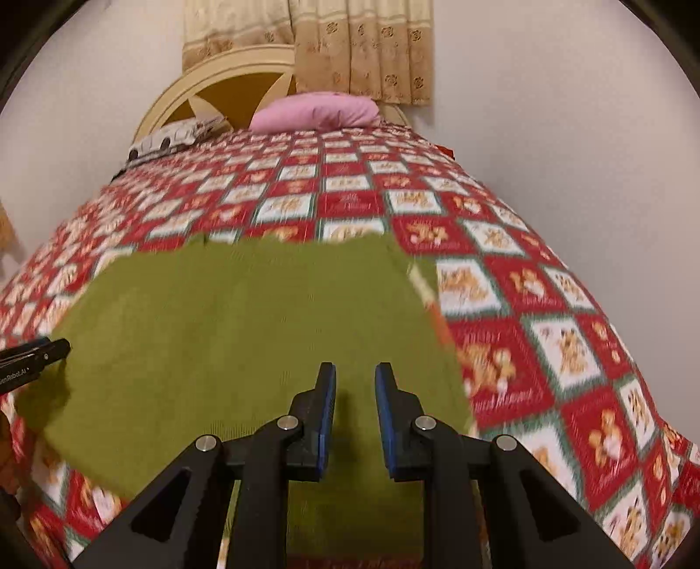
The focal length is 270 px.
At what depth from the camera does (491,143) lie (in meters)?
1.428

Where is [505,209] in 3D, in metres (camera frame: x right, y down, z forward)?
(0.292, -0.174, 0.434)

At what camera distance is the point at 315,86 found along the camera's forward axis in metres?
1.138

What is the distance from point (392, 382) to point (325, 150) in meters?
0.711

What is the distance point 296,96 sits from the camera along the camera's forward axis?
3.463 feet

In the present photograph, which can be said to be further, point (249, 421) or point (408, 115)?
point (408, 115)

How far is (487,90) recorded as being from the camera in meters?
1.187

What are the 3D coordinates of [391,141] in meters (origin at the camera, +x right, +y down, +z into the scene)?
(0.128, -0.516, 0.754)

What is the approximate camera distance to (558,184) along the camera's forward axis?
3.105 ft

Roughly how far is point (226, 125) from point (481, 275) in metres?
1.663

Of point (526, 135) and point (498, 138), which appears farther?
point (498, 138)

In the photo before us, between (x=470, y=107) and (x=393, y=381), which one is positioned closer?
(x=393, y=381)

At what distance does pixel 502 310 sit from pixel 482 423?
0.116 meters

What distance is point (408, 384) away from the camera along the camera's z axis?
145 millimetres

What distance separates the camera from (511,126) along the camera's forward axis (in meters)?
1.172

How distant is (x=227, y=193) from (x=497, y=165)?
173.2 centimetres

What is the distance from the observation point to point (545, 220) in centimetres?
111.6

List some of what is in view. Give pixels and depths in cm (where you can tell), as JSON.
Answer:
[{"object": "garment", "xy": [245, 315], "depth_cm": 19.6}, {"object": "beige curtain", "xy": [350, 47]}, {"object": "patterned pillow", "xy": [174, 135], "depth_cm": 94.0}, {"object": "white wall", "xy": [568, 153]}, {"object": "pink pillow", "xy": [315, 109], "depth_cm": 87.7}]
